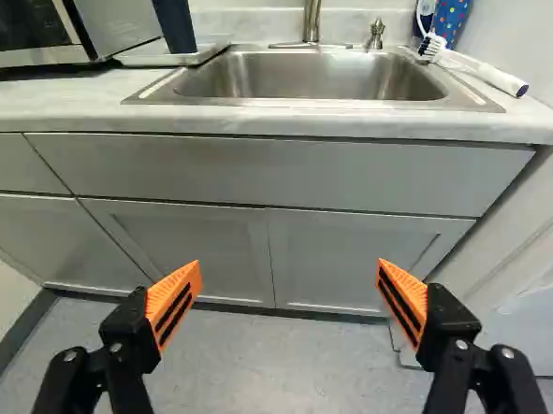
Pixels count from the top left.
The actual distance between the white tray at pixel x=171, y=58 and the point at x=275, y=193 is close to forty-three centimetres.
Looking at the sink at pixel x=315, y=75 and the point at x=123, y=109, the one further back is the sink at pixel x=315, y=75.
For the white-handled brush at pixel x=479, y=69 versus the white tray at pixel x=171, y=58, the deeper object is the white tray.
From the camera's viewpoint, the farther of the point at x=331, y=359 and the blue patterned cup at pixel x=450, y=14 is the point at x=331, y=359.
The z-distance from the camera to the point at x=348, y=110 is thirty-five centimetres.
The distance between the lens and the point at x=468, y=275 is fifty centimetres.
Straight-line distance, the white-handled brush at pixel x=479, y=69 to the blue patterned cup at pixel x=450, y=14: twenty-six centimetres.
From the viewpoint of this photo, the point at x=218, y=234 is fifty-eight centimetres away.
